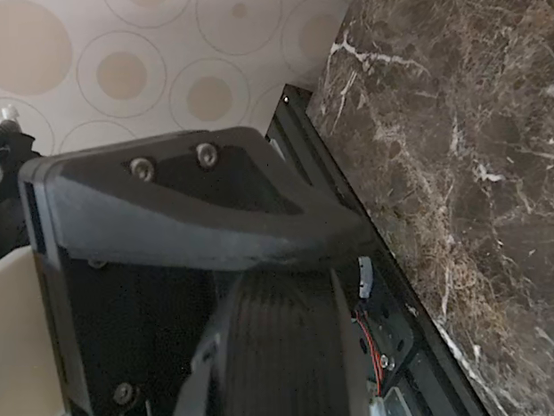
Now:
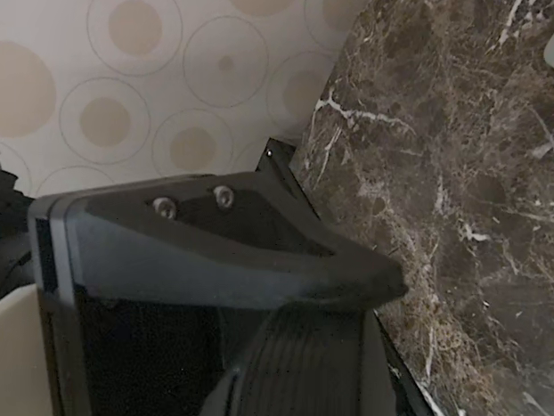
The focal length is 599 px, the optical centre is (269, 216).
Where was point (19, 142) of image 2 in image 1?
[39, 99]
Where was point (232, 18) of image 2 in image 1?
out of view
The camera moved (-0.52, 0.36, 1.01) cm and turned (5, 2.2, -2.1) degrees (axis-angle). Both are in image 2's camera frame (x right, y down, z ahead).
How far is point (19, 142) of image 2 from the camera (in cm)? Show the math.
Match in image 1: (39, 99)
Lens distortion: small, but non-square pixels can throw off triangulation
Depth ≈ 68.3 cm
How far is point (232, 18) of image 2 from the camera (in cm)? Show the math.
Match in image 1: out of view, so can't triangulate
Depth ≈ 68.1 cm
